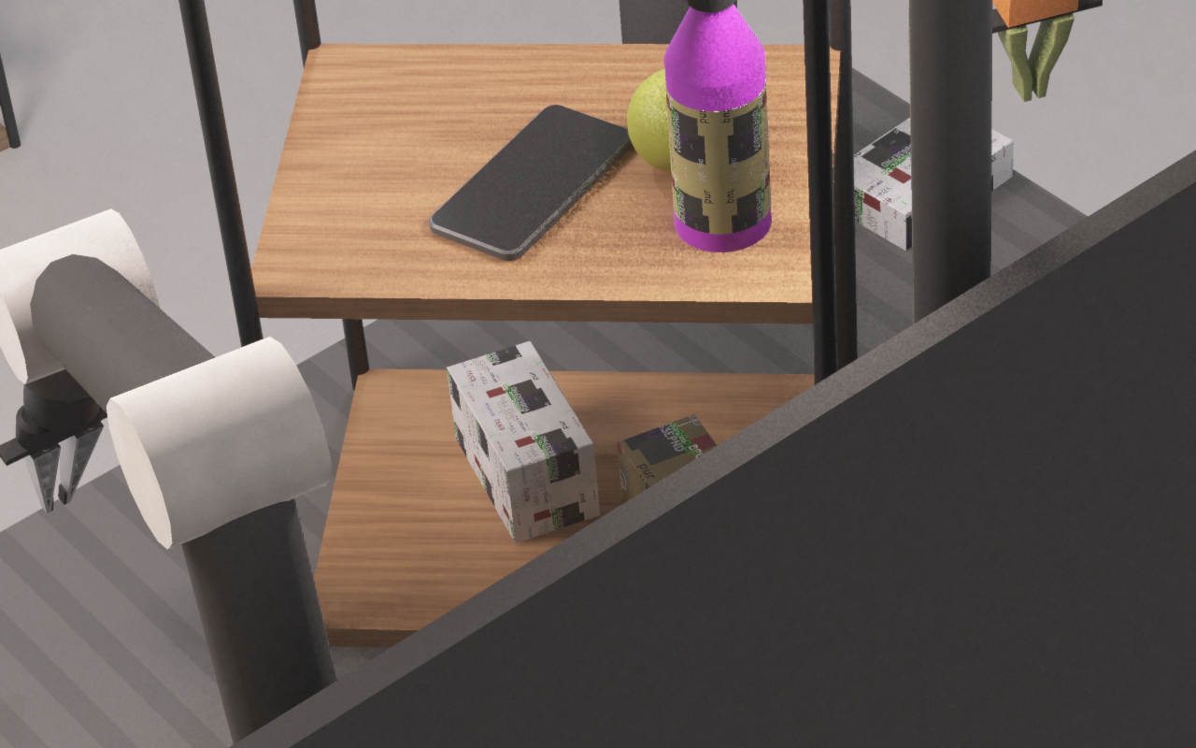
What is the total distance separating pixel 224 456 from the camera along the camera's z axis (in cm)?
168.9

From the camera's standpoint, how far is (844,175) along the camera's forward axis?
2333 millimetres

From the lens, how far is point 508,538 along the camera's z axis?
236.2 cm

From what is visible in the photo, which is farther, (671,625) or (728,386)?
(728,386)

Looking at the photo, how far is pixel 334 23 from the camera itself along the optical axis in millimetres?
4408

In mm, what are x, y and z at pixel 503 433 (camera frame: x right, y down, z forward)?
(-66, 41, 2339)

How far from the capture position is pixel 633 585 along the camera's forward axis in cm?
173.9

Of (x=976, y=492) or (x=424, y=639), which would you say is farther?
(x=976, y=492)

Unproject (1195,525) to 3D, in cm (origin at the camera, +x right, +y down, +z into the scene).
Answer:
(37.4, 9.5, 209.9)

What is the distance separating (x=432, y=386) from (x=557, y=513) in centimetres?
18.6

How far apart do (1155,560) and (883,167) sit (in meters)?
0.609

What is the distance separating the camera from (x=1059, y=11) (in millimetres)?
2173

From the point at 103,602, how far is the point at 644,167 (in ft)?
1.690

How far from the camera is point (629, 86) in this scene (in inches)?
88.51

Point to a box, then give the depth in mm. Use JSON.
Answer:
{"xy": [523, 441], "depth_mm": 2331}

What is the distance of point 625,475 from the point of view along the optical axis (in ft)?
7.690

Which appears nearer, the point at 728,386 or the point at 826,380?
the point at 826,380

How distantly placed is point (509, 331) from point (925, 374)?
77.7 cm
